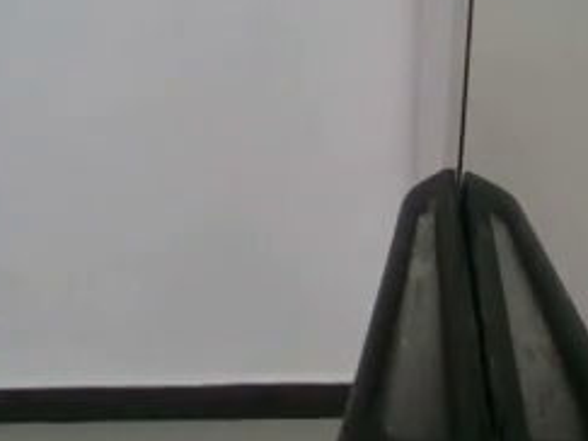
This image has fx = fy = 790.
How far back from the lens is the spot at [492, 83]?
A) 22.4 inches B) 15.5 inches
B)
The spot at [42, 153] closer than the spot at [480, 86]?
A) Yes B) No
B)
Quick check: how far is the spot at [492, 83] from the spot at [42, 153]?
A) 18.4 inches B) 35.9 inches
A)
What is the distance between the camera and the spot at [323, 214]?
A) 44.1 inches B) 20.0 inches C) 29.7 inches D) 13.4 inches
C)
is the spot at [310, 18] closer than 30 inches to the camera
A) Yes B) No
A)
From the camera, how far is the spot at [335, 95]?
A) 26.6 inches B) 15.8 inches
A)
